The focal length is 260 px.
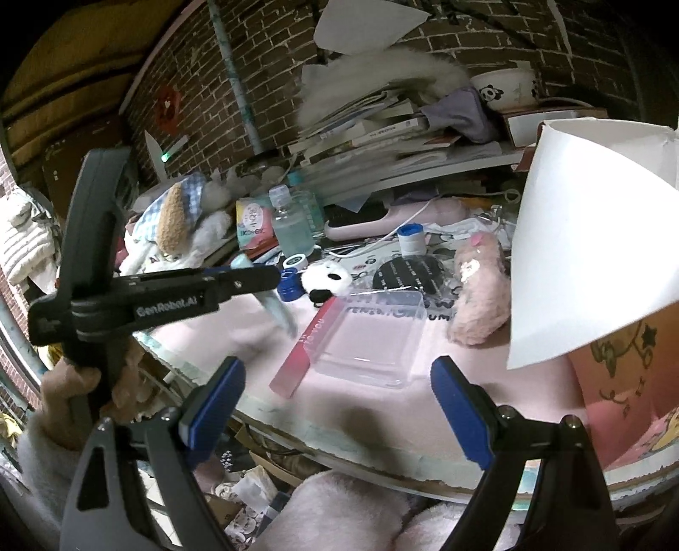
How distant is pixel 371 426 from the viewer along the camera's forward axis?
139mm

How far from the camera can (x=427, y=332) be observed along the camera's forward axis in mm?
187

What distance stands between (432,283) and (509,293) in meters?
0.075

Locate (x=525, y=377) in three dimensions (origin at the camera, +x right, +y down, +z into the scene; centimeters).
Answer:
(11.6, 5.7, 12.5)

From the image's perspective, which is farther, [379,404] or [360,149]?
[360,149]

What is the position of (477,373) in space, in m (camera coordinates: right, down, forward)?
(0.088, 0.055, 0.143)

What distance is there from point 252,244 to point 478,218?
349 millimetres

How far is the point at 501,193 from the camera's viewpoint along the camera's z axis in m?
0.314

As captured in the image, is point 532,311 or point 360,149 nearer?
point 532,311

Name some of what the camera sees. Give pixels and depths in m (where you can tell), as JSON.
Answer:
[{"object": "clear plastic container", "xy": [369, 339]}, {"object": "red strip", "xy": [304, 352], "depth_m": 0.191}]

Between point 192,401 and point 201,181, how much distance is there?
419 mm

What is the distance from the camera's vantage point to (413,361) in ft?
0.556

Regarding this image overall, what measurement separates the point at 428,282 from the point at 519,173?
0.285 metres

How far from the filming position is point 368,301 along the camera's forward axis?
237 millimetres

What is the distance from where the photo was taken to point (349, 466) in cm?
12.4

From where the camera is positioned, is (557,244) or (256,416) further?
(256,416)

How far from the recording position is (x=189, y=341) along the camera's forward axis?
0.898 ft

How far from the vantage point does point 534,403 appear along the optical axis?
109 millimetres
